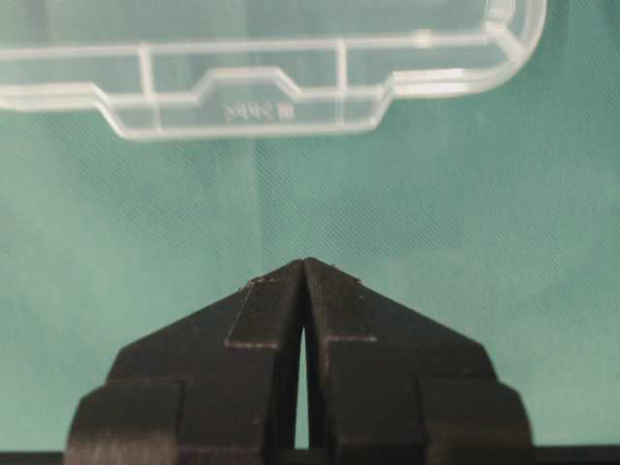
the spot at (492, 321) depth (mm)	230
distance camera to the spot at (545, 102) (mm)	211
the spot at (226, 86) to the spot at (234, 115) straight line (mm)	11
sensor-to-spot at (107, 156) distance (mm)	208
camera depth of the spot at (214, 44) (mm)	197
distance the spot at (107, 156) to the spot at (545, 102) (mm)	147
